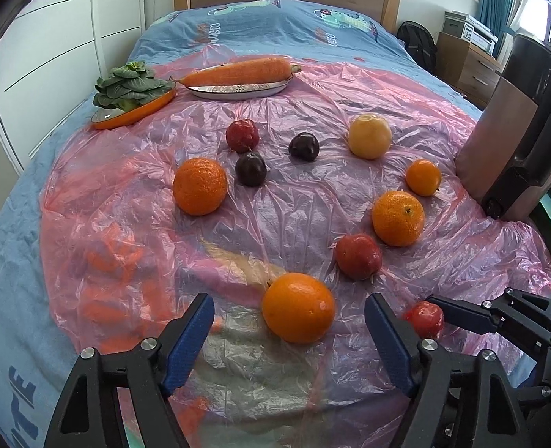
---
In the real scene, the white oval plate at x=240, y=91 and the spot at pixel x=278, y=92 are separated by seven centimetres, point to point.
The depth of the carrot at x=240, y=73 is thirty-two centimetres.
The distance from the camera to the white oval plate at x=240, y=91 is thirty centimetres.
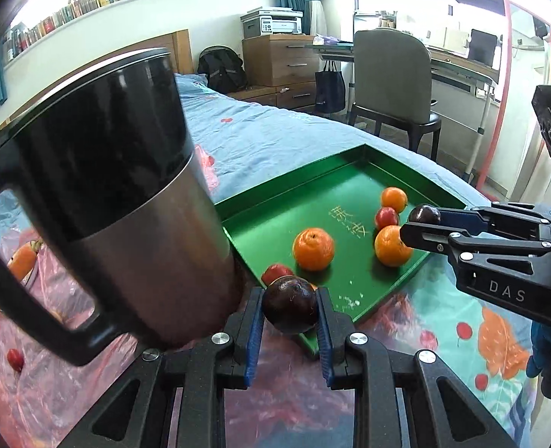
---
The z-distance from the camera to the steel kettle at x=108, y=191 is nine centimetres.
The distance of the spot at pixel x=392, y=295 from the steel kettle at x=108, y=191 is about twenty-four centimetres.
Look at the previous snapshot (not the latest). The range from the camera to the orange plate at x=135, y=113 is twenty-eight centimetres.
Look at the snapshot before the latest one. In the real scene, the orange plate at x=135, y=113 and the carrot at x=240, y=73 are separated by eighteen centimetres, point to point.
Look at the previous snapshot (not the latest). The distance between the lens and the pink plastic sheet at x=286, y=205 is eighteen centimetres.
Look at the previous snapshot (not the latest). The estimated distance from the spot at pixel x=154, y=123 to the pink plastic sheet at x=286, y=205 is twenty-one centimetres.
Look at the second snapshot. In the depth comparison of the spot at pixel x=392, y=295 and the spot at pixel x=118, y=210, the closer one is the spot at pixel x=118, y=210.
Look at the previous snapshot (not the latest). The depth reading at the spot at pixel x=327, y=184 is nineteen centimetres.
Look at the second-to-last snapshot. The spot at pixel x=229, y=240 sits sixteen centimetres from the camera.
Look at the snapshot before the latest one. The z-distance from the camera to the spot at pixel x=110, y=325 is eleven centimetres.
